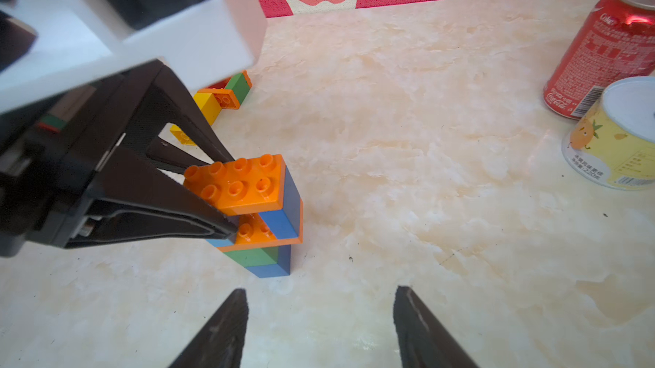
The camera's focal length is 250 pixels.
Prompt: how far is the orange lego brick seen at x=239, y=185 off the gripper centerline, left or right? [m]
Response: My estimate is 0.047 meters to the left.

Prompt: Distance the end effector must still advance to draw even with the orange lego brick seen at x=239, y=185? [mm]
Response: Approximately 59 millimeters.

